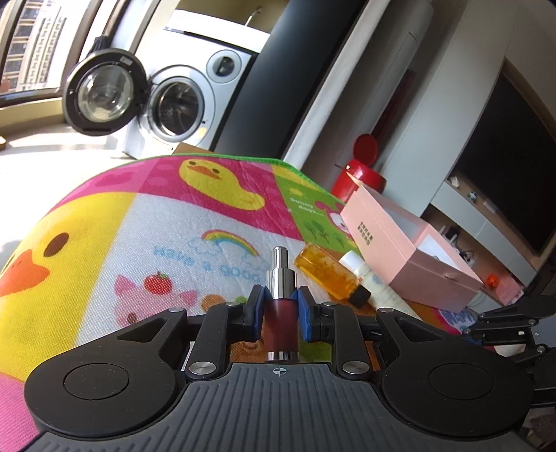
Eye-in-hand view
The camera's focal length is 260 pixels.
How far away does the spot at [234, 204] sit from the point where this was shot? In feet, please. Return JSON. Answer: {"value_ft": 1.0}
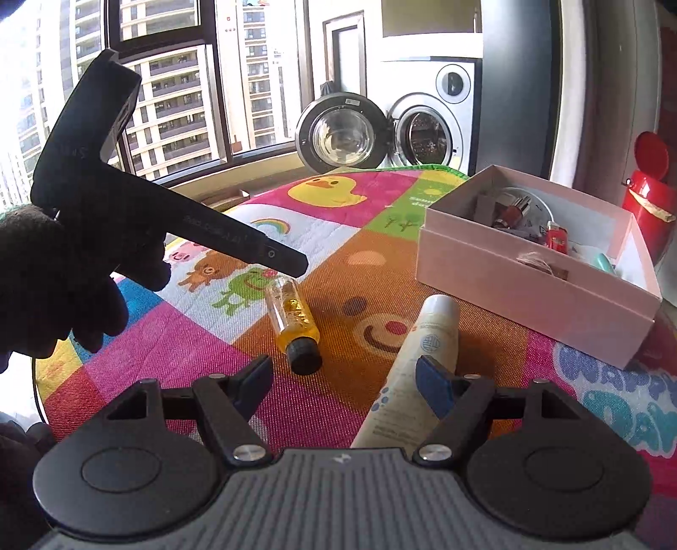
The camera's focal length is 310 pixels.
How far away does the spot at [488, 238] sit from the point where this was shot? In feet, please. Return JSON. Answer: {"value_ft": 0.7}
